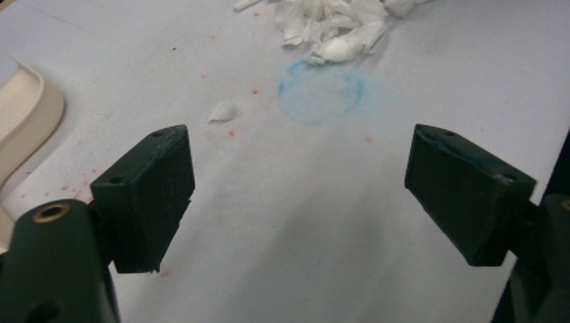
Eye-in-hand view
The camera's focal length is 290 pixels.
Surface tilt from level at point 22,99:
8°
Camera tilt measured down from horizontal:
58°
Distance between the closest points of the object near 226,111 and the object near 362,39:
4.8 cm
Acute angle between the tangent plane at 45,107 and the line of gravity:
3°
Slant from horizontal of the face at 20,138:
86°
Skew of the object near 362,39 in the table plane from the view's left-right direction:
27°
